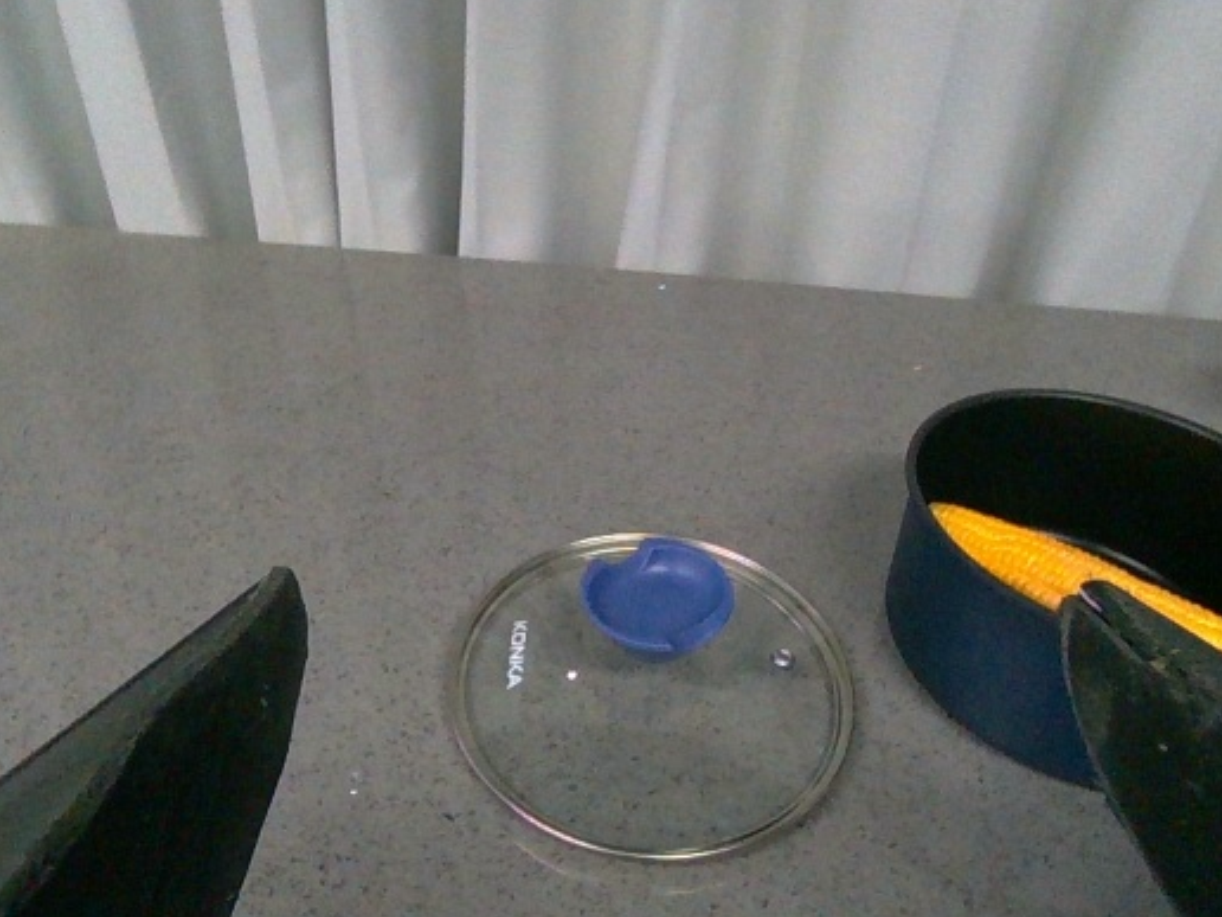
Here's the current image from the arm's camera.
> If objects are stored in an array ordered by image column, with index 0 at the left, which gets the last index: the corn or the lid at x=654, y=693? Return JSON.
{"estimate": "the corn"}
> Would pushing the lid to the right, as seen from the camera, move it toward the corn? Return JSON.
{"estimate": "yes"}
